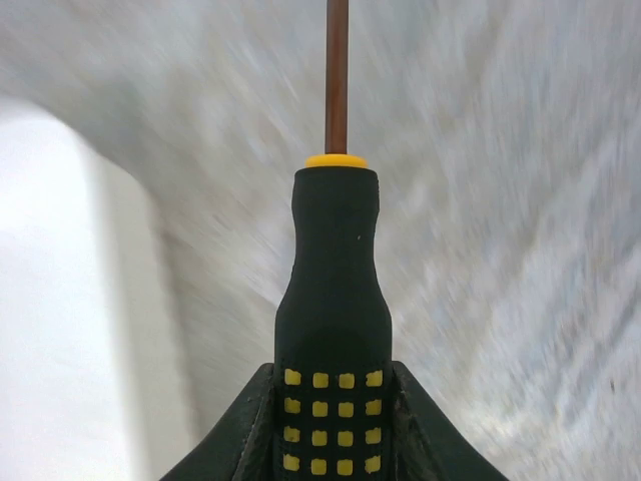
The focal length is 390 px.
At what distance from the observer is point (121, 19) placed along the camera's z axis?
10.02 inches

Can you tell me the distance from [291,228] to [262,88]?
86mm

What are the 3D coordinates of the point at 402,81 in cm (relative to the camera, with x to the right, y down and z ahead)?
(4.3, -8.8, 21.6)

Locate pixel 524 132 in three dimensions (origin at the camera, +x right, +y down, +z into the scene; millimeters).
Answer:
(103, -56, 201)

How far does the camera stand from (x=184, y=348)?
0.720 feet

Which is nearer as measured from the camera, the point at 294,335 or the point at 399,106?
the point at 294,335

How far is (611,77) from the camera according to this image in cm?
19.7

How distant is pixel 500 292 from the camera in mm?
194

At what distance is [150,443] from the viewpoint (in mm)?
214

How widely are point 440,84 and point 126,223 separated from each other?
19.6 centimetres

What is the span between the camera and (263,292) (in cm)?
21.5

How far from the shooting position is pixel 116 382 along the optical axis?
223 millimetres

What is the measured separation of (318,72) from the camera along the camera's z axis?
0.23 m

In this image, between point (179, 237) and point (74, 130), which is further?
point (74, 130)

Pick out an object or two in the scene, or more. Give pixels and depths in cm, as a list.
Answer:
- screwdriver [331,272]: 7.8 cm

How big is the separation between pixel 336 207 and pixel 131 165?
0.673 feet

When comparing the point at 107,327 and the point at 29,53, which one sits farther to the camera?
the point at 29,53

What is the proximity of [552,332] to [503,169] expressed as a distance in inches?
3.30
